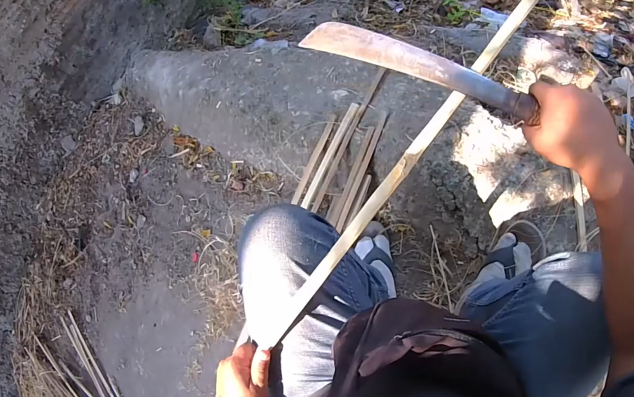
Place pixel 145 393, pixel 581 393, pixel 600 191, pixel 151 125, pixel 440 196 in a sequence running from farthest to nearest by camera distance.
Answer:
pixel 151 125, pixel 145 393, pixel 440 196, pixel 581 393, pixel 600 191

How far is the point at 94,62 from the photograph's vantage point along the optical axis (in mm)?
1192

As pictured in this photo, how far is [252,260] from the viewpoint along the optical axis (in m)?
0.44

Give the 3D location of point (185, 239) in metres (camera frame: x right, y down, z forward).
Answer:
(-0.403, 0.118, 0.966)

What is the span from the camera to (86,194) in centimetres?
107.2

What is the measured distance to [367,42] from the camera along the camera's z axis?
14.50 inches

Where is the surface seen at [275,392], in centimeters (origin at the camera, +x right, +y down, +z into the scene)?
(-7.0, 27.1, 42.1)

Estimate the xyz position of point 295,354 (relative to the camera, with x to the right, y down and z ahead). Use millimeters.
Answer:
(-33, 201, 410)

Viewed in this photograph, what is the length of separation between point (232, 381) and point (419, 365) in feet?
0.81

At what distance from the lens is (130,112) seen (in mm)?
1170

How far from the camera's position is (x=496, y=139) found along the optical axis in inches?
27.79

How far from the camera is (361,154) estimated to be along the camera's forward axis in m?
0.81

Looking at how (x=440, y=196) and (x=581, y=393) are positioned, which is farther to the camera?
(x=440, y=196)

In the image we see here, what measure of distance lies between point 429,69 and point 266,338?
39.1 centimetres

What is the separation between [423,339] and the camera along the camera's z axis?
27.7 cm

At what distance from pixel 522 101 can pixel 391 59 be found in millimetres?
159

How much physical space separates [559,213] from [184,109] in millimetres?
1143

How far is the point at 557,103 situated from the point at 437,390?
34.6 centimetres

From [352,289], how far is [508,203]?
0.44m

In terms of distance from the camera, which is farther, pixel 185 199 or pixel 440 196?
pixel 185 199

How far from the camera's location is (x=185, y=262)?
939 millimetres

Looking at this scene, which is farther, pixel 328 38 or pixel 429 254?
pixel 429 254

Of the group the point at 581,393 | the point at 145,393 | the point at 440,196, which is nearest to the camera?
the point at 581,393
